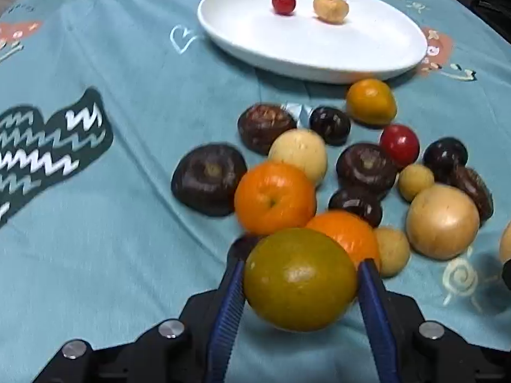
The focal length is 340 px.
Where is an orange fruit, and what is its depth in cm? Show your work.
Pixel: (274, 197)
Edges: (234, 206), (313, 186)
Apparent span = √((313 - 234)² + (206 - 186)²) = 81 px
Actual span ≈ 4.3 cm
Distance from the camera = focal length × actual span / apparent span = 340 × 4.3 / 81 = 18.0 cm
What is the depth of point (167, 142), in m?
0.228
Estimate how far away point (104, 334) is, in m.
0.136
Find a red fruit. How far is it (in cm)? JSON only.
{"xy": [398, 140], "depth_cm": 23.0}
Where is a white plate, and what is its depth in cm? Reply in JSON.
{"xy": [377, 42], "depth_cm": 36.8}
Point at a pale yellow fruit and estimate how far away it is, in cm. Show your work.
Pixel: (301, 148)
Edges: (277, 137), (326, 165)
Apparent span = √((326 - 277)² + (165 - 137)²) = 56 px
Actual span ≈ 3.4 cm
Distance from the camera = focal length × actual span / apparent span = 340 × 3.4 / 56 = 20.6 cm
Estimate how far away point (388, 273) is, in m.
0.174
